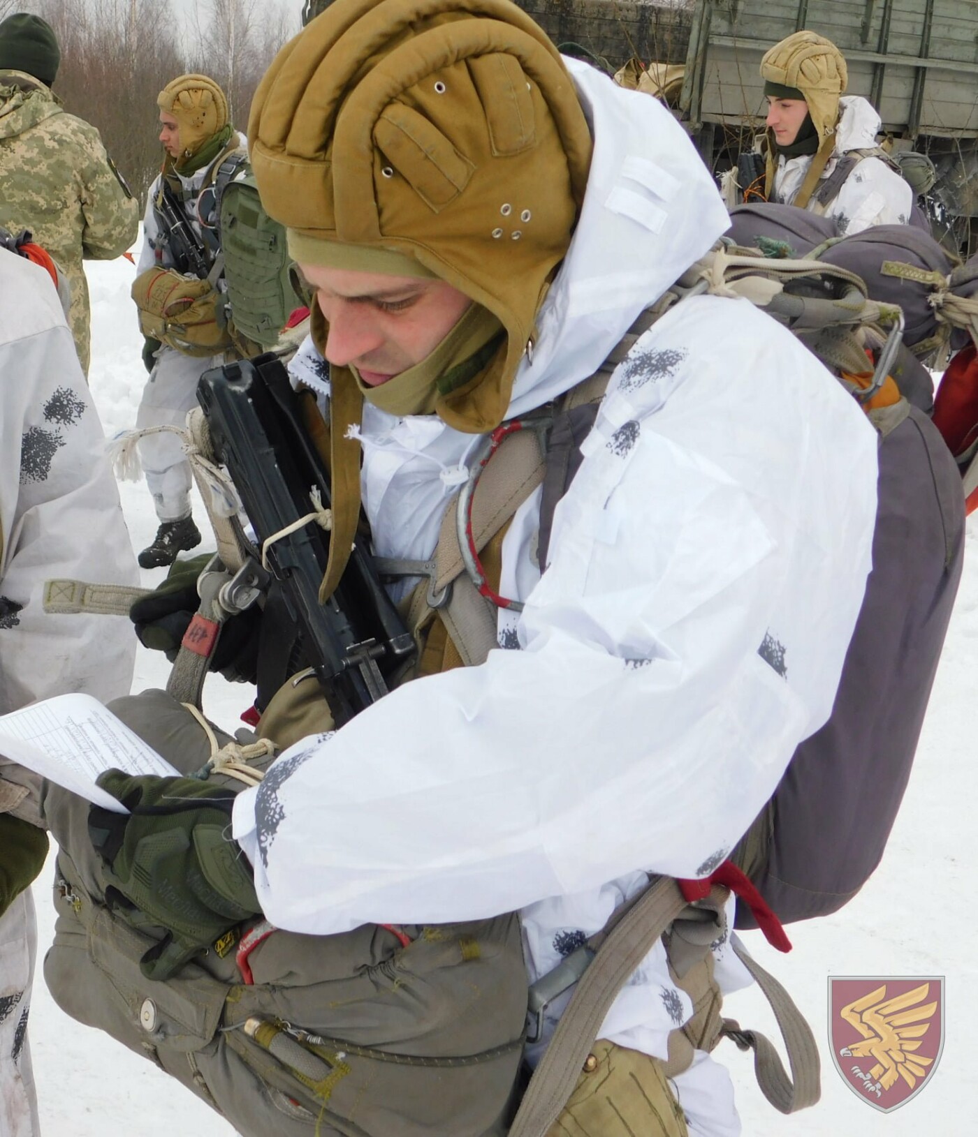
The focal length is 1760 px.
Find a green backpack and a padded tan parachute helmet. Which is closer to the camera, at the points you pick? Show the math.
Green backpack: at (253, 258), depth ~ 384.1 cm
Padded tan parachute helmet: at (818, 91), depth ~ 463.1 cm
Comparison: 384.1 < 463.1
Closer: green backpack
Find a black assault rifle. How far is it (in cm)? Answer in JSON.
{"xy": [303, 554], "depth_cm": 161.3}
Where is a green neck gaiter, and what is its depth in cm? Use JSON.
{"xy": [439, 366], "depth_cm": 145.9}
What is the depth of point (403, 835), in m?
1.292
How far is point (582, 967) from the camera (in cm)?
144.8
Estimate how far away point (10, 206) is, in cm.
395.6
